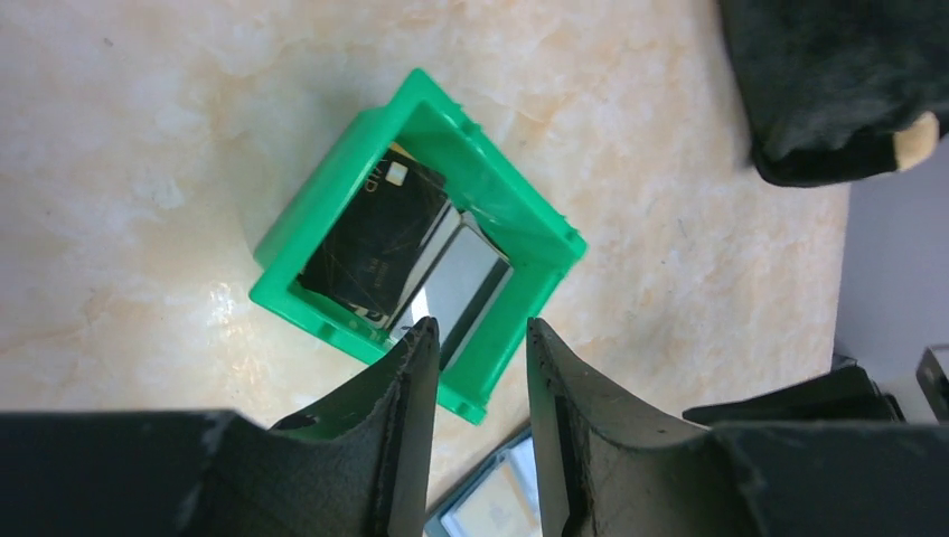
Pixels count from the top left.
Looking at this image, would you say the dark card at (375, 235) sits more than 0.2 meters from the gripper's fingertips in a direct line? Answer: No
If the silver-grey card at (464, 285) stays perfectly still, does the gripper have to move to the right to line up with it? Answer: No
